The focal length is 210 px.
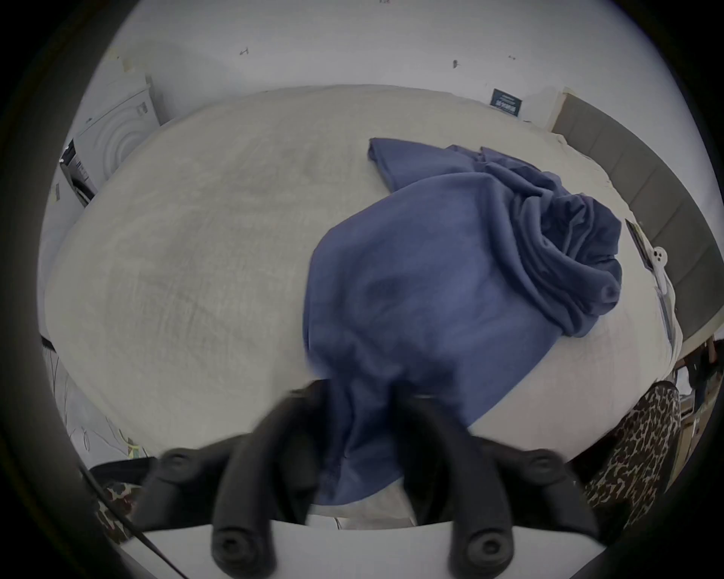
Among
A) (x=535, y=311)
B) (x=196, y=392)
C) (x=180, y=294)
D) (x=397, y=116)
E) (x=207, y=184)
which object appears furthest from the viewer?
(x=397, y=116)

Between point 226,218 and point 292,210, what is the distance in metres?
0.07

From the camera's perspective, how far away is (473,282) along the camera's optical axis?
0.16m

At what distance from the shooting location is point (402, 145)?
22.7 cm

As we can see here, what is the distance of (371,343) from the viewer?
0.14 m

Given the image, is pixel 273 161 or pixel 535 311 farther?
pixel 273 161

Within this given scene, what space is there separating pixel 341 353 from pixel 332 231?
0.319ft

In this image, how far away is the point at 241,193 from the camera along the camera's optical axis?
189 millimetres

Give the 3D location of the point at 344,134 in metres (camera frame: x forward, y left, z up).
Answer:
(0.259, 0.026, 0.230)

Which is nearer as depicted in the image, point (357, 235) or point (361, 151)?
point (357, 235)

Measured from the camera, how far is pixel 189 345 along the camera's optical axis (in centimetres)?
11.4

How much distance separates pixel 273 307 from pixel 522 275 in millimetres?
212

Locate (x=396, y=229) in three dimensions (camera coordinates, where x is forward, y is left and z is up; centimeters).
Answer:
(16.0, -2.6, 4.7)

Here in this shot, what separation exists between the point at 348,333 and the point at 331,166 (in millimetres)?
185

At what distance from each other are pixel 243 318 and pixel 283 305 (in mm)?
29

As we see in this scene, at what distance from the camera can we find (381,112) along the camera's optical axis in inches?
12.80

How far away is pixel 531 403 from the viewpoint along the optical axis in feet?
0.37

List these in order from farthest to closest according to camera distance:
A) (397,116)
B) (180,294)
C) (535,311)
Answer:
(397,116)
(535,311)
(180,294)

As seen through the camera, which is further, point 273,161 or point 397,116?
point 397,116

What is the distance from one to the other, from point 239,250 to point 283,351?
0.09 m

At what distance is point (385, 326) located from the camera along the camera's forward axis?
0.465 ft

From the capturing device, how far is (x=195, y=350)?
114 millimetres

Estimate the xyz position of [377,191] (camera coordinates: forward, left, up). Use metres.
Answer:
(0.193, -0.014, 0.096)
